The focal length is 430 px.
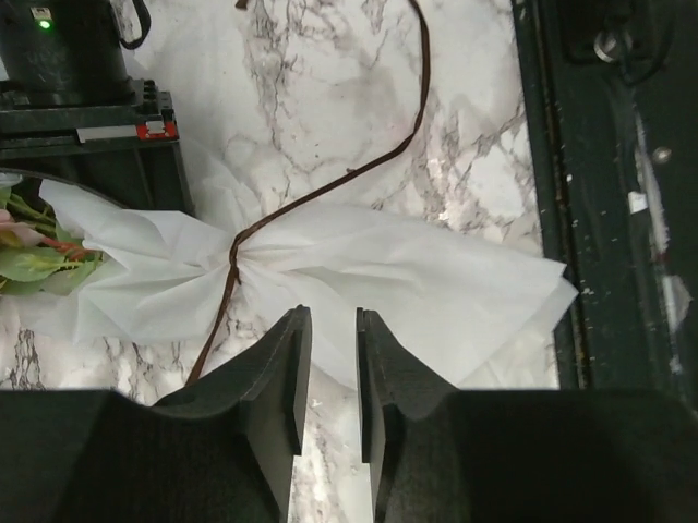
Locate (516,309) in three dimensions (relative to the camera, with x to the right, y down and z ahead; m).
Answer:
(0.110, 0.029, 0.286)

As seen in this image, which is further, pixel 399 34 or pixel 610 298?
pixel 399 34

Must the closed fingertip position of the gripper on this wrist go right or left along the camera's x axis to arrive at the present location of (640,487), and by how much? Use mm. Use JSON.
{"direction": "right", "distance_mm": 27}

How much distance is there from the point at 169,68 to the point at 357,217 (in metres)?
0.202

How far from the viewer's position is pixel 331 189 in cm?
32.5

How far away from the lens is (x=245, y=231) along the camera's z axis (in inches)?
11.60

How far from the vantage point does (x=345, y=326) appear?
0.292 meters

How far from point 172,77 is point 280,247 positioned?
177 millimetres

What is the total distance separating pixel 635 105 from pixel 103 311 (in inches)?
16.45

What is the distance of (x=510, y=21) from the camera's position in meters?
0.351

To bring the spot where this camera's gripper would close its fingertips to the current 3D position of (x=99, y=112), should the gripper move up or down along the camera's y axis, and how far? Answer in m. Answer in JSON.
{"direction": "up", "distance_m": 0.100}

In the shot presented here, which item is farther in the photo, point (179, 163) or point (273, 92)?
point (273, 92)

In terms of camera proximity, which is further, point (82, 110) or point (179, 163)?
point (179, 163)

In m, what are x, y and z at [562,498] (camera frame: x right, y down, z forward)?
(0.014, 0.016, 0.029)

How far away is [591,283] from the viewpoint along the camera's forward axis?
31.7 centimetres

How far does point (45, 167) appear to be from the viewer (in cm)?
23.9

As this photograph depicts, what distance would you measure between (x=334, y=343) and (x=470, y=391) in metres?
0.263

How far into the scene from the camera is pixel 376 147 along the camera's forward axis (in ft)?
1.085

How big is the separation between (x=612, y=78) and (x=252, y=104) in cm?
28.9

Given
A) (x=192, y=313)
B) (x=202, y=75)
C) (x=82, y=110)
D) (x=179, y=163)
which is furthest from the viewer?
(x=202, y=75)

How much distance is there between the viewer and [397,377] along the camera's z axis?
8.6 centimetres

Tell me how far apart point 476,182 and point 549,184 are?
0.057 meters

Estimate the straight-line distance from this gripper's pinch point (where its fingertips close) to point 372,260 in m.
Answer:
0.133

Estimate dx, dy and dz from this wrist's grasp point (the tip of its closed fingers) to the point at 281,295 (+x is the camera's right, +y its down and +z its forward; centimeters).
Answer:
(-4.1, 0.1, 14.1)

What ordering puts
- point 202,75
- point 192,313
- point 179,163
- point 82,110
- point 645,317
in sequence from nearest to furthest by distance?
1. point 82,110
2. point 179,163
3. point 192,313
4. point 645,317
5. point 202,75

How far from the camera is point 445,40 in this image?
347 millimetres

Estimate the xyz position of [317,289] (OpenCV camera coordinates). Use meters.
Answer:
(-0.023, 0.015, 0.284)
